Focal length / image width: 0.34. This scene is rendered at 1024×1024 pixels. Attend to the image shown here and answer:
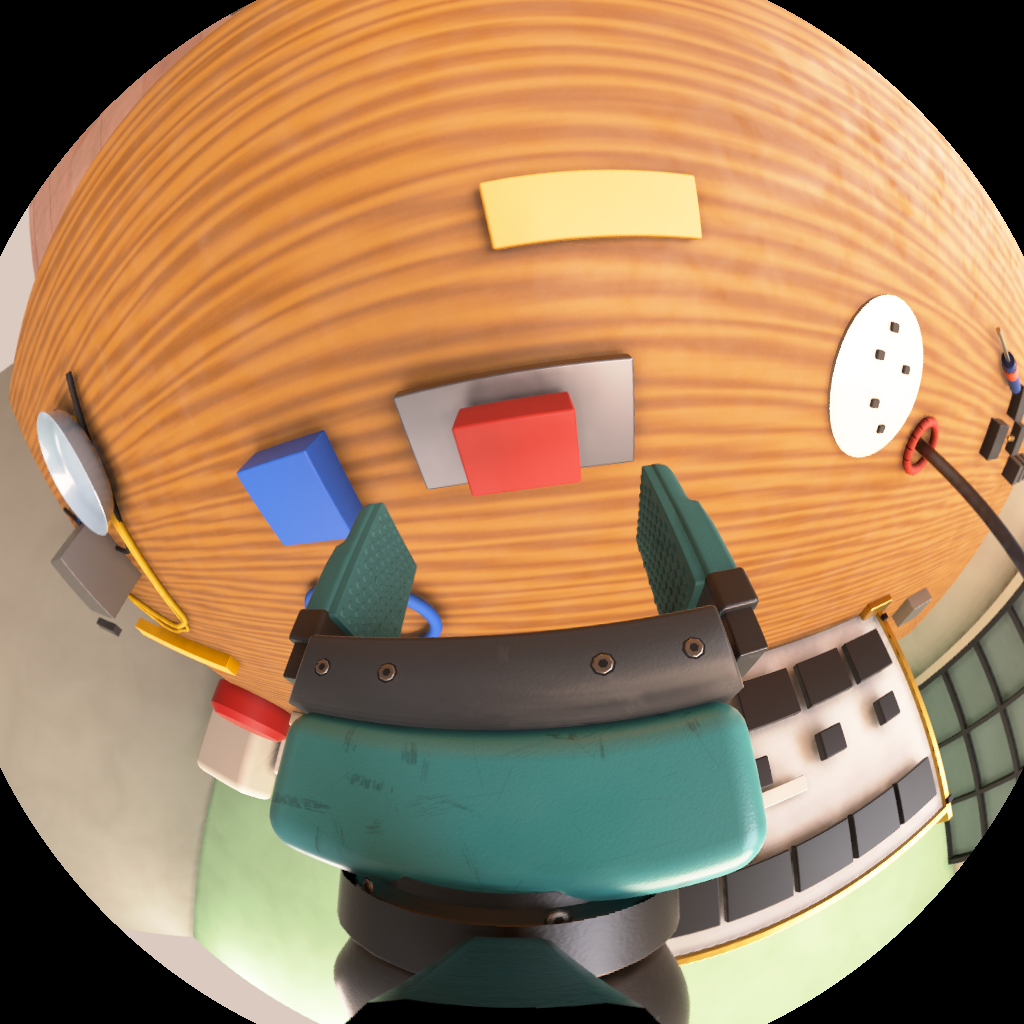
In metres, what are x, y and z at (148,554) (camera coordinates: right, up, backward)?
(-0.678, -0.079, -0.382)

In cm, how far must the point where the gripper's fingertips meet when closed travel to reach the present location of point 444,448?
12.8

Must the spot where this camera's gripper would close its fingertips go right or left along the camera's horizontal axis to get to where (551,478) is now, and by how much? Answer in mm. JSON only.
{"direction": "right", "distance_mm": 23}

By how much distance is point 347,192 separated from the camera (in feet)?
0.434

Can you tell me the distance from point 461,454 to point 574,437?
66mm

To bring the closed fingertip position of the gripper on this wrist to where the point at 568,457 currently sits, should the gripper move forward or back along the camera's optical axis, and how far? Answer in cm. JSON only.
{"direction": "forward", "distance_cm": 6.7}

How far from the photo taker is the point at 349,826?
0.122 ft

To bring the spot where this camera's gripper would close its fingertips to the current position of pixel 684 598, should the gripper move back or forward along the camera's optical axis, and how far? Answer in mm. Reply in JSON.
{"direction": "back", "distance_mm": 50}

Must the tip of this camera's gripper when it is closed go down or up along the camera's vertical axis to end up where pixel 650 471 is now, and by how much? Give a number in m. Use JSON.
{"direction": "up", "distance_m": 0.018}

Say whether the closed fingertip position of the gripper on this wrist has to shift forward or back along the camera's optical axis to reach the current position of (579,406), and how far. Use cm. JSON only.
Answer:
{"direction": "forward", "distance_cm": 8.5}

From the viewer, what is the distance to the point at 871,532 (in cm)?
31.2

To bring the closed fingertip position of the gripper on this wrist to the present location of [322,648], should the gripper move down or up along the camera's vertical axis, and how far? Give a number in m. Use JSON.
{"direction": "down", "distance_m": 0.029}

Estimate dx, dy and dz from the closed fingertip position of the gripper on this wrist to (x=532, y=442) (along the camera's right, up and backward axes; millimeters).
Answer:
(10, 43, -61)

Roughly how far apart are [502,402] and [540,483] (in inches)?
2.17

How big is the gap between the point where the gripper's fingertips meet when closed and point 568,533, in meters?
0.191

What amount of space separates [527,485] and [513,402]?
5.2 centimetres

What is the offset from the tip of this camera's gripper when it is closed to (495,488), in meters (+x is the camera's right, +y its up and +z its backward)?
(-0.012, 0.019, -0.083)

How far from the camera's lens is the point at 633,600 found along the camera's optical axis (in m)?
0.385

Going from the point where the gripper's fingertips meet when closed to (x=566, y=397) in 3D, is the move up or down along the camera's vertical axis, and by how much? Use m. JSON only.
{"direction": "up", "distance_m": 0.071}

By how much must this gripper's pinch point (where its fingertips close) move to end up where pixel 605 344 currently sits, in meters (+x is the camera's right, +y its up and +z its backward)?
(0.061, 0.115, -0.073)
